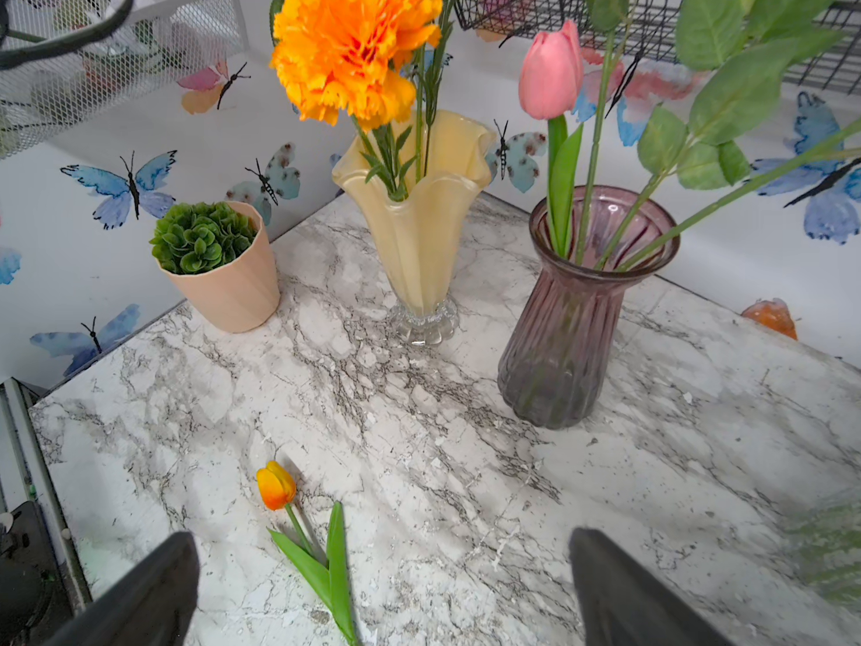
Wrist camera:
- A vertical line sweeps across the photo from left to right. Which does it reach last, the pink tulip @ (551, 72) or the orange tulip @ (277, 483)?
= the pink tulip
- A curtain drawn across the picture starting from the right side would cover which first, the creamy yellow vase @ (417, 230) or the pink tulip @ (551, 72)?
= the pink tulip
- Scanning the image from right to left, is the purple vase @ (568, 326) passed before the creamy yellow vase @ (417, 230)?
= yes
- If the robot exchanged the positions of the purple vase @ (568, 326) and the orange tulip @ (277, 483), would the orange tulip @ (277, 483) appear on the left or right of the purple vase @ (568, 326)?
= right
